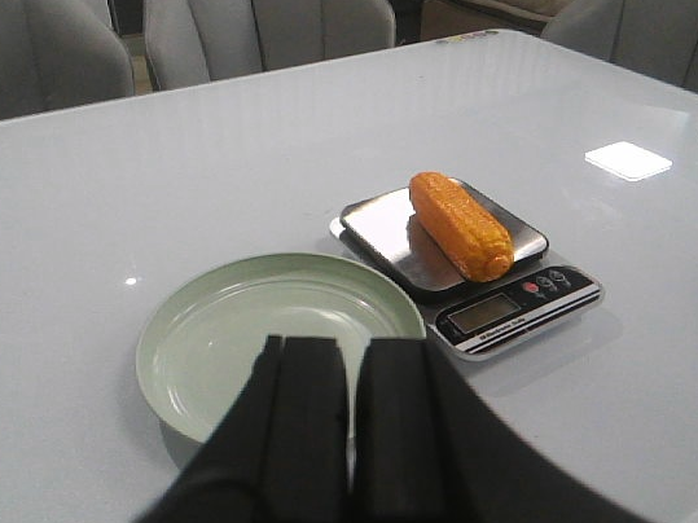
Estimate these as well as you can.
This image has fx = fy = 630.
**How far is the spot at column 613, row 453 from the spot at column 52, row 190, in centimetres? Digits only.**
57.9

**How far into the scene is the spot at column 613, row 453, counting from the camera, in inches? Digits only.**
15.9

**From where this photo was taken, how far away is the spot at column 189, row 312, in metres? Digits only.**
0.482

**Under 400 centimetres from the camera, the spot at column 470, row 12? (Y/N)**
Y.

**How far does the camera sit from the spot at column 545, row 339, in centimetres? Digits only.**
48.6

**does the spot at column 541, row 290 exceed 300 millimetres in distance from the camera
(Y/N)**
Y.

